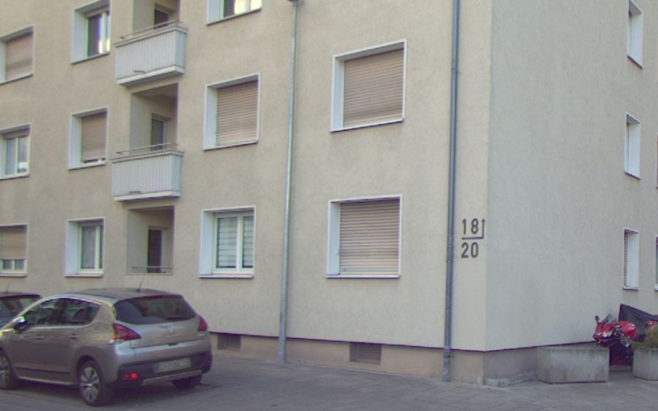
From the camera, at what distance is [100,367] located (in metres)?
10.7

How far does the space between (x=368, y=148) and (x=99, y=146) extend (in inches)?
352

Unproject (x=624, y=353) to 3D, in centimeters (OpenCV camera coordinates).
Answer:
(594, 286, 1361)

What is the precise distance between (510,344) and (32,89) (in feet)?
52.6

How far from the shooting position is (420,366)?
12.5 metres

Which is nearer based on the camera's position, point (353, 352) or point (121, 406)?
point (121, 406)

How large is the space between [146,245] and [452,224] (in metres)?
13.4

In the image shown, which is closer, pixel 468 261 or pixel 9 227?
pixel 468 261

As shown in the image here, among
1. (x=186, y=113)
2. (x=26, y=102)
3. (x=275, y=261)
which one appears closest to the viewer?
(x=275, y=261)

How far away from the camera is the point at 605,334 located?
13264 millimetres

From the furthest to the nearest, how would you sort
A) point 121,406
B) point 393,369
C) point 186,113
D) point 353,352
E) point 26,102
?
point 26,102, point 186,113, point 353,352, point 393,369, point 121,406

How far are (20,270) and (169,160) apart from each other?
7329mm

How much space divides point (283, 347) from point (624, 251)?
9.12 meters

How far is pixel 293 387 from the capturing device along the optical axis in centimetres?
1111

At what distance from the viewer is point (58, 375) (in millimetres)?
11504

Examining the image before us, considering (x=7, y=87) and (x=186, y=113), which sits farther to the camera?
(x=7, y=87)

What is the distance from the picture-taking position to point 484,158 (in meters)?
12.0

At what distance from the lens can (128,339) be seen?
10796 millimetres

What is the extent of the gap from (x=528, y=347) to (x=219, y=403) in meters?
5.99

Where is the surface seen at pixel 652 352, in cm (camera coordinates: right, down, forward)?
(598, 258, 1239)

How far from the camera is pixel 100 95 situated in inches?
789

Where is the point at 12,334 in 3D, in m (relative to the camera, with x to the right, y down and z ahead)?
(-4.91, 2.00, 12.23)

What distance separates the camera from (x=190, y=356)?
11.4 meters
